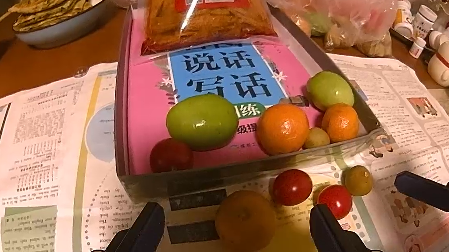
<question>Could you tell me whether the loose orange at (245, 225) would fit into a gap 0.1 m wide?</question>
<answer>Yes.</answer>
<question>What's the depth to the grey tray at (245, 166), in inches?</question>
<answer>It's roughly 6.6 in from the lens.</answer>
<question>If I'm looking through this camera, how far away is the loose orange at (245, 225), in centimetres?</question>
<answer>I'd estimate 14.5 cm.</answer>
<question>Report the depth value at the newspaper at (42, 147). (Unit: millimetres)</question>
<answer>Maybe 185 mm.</answer>
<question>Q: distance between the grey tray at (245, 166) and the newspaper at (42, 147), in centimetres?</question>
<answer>Close to 19.5 cm.</answer>
